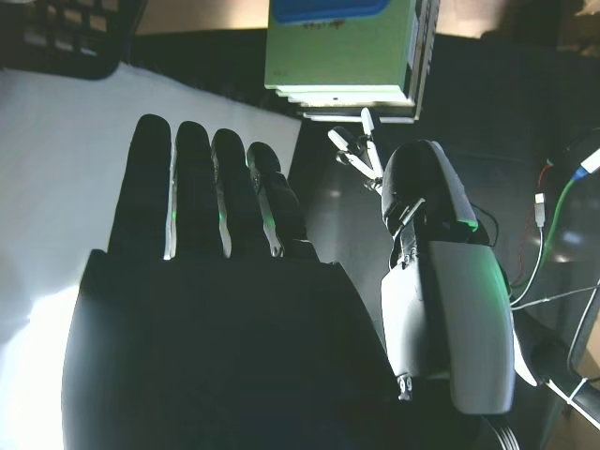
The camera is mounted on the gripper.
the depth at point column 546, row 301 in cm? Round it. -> 84
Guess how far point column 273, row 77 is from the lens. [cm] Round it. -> 39
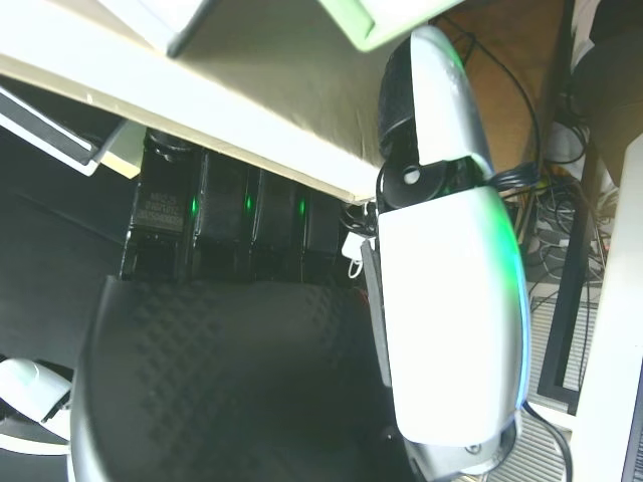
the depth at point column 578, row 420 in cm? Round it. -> 56
